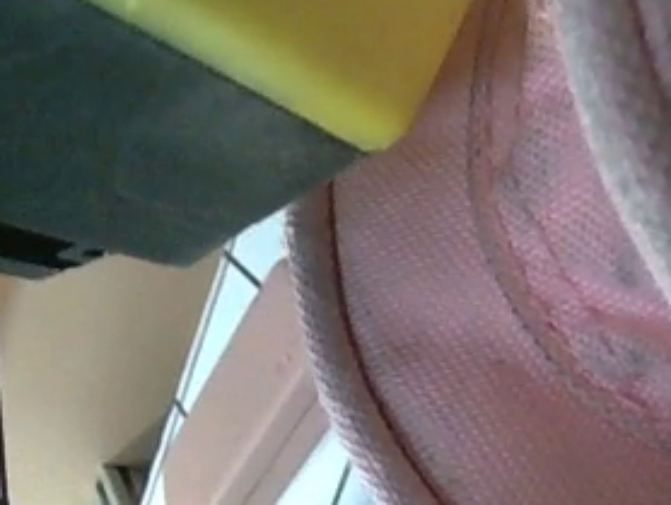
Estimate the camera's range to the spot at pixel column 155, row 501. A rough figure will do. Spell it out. Sixty centimetres.
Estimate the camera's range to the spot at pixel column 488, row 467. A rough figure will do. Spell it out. Nine centimetres.
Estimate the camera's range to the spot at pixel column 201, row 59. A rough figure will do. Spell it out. Six centimetres.
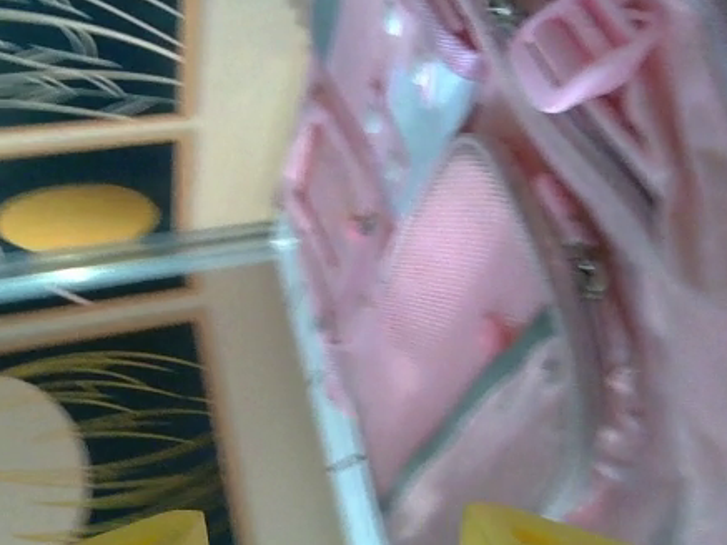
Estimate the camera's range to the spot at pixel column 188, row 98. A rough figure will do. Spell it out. Sixty centimetres.
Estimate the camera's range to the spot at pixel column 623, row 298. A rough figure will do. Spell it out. Nineteen centimetres.
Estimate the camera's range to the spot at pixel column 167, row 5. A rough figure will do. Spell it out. Fifty centimetres.
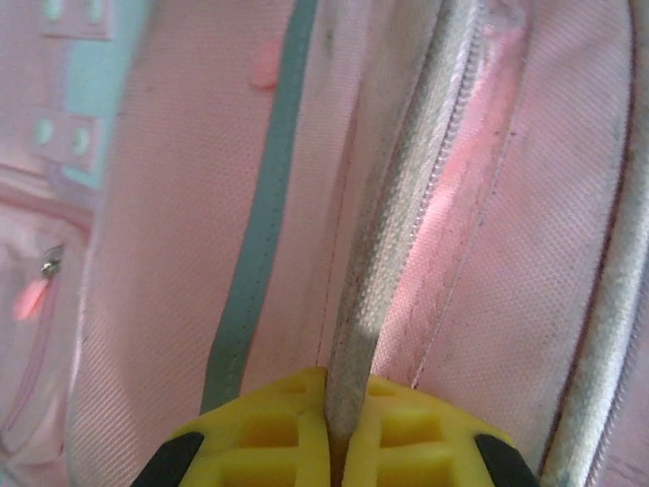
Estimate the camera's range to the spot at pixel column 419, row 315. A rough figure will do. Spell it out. Nine centimetres.
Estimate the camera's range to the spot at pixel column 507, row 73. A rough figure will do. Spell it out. Nine centimetres.
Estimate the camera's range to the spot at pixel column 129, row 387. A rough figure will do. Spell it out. Twelve centimetres.
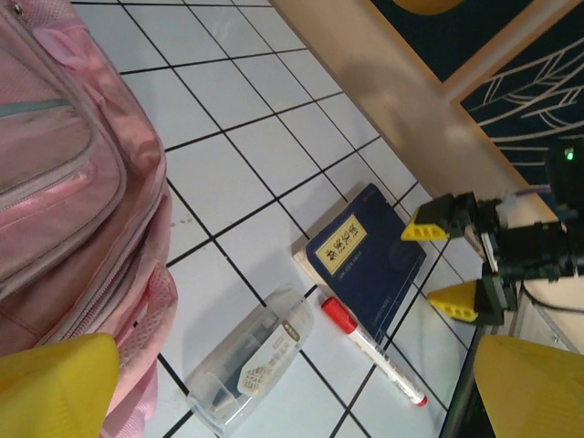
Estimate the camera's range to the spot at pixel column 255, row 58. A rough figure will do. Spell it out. Fifty-two centimetres.
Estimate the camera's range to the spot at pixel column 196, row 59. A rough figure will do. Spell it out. Forty-five centimetres.
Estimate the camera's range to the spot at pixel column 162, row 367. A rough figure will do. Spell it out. Twenty-six centimetres.
